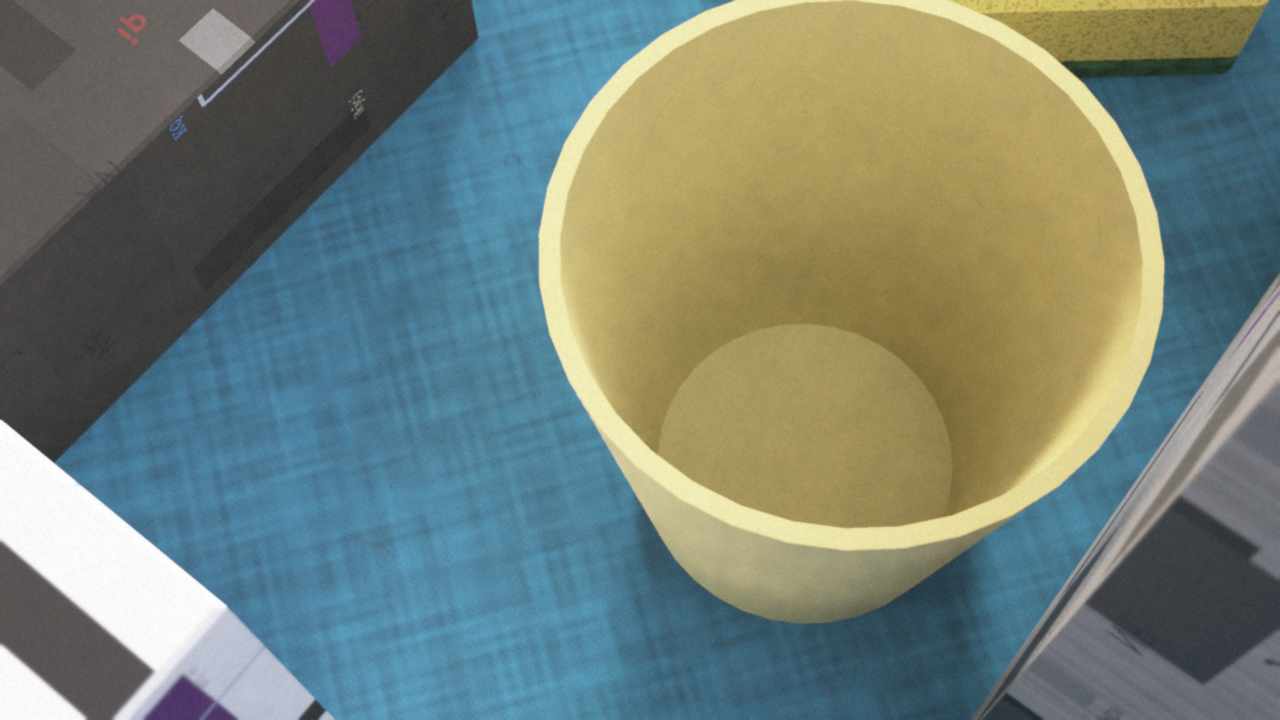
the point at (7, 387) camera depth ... 12.6 inches.
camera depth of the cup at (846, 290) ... 13.5 inches.
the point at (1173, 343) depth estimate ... 14.1 inches.
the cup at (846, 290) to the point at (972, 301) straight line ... 1.2 inches.
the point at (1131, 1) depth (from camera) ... 13.9 inches.
